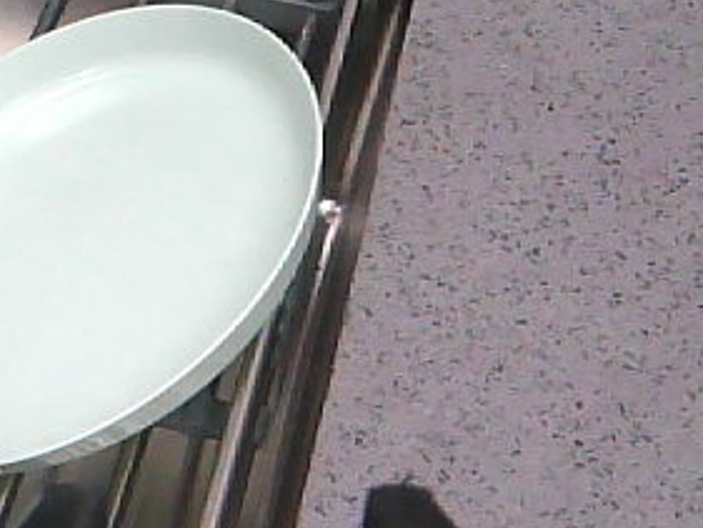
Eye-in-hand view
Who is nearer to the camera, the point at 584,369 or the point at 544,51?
the point at 584,369
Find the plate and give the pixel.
68,243
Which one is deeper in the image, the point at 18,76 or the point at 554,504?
the point at 18,76
